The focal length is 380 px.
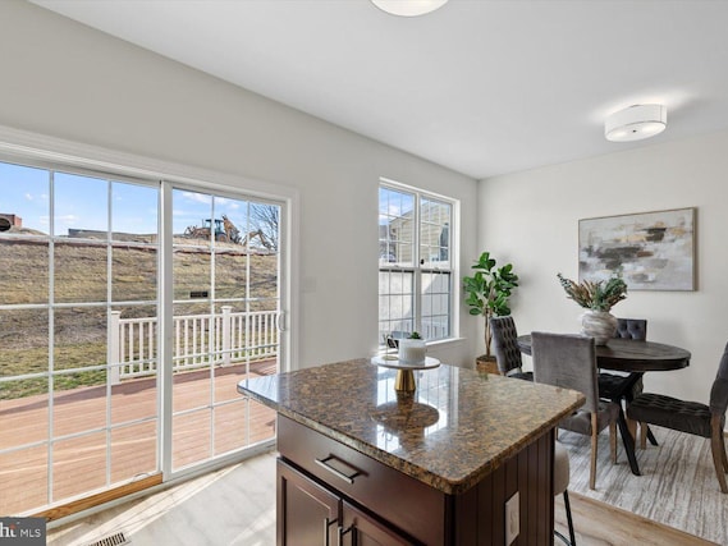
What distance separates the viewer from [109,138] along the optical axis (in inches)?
87.8

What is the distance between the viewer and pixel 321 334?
3343mm

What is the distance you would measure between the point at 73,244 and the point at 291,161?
5.33 ft

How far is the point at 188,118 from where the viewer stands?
2.56 meters

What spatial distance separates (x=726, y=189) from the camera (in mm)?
3477

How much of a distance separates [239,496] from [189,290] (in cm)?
138

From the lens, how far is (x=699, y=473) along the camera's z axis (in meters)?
2.66

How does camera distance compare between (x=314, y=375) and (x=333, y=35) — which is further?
(x=333, y=35)

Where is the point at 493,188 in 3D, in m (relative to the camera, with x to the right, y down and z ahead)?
(1.79, -1.17, 5.21)

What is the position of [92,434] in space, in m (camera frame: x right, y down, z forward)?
(-1.62, 0.96, 2.27)

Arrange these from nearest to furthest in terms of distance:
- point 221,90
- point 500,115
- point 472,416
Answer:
point 472,416 < point 221,90 < point 500,115

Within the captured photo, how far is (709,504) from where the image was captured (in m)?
2.29

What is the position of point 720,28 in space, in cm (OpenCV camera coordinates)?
(199, -136, 209)

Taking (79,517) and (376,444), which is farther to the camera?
(79,517)

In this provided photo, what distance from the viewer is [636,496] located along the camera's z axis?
7.83ft

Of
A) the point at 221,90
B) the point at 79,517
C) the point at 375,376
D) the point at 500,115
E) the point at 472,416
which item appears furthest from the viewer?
the point at 500,115

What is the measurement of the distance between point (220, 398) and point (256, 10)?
251 centimetres

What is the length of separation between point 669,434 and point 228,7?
471cm

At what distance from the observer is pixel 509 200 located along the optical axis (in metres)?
5.03

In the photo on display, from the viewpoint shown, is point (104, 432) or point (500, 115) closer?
point (104, 432)

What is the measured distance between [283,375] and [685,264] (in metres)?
4.06

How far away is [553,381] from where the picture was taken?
272cm

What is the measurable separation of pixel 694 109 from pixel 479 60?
6.71ft
